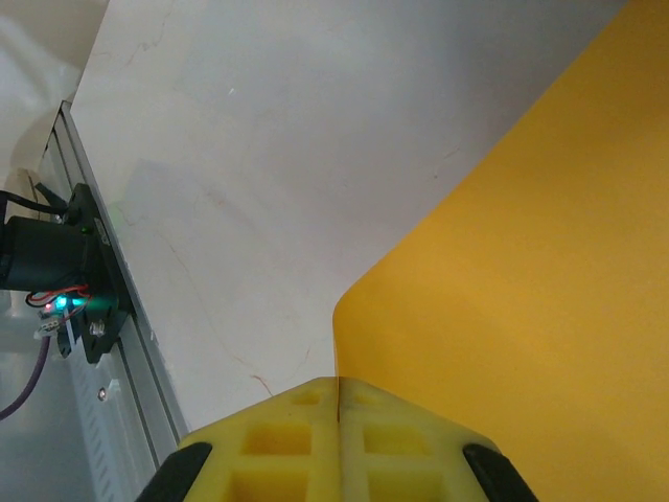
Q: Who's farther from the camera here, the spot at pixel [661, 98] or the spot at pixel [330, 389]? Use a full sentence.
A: Measured from the camera, the farther of the spot at pixel [661, 98] and the spot at pixel [330, 389] is the spot at pixel [661, 98].
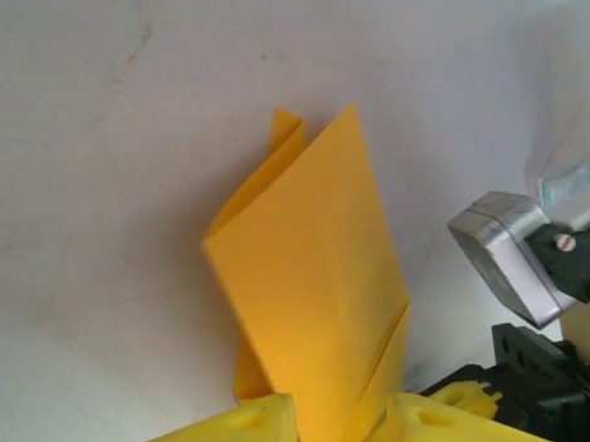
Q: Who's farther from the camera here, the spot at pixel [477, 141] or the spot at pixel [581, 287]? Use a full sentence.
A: Measured from the camera, the farther of the spot at pixel [477, 141] and the spot at pixel [581, 287] is the spot at pixel [477, 141].
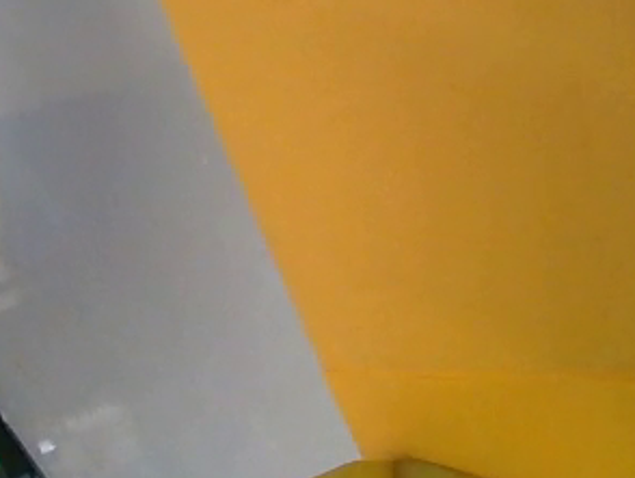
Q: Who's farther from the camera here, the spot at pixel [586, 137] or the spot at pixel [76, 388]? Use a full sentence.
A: Measured from the camera, the farther of the spot at pixel [586, 137] and the spot at pixel [76, 388] is the spot at pixel [76, 388].
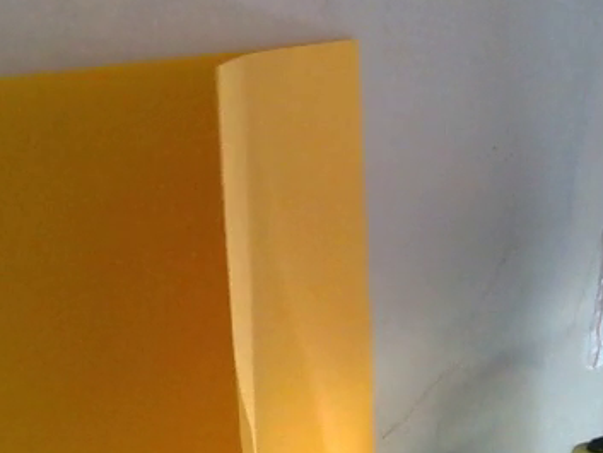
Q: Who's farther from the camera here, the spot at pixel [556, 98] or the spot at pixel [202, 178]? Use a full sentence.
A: Measured from the camera, the farther of the spot at pixel [556, 98] and the spot at pixel [202, 178] is the spot at pixel [556, 98].
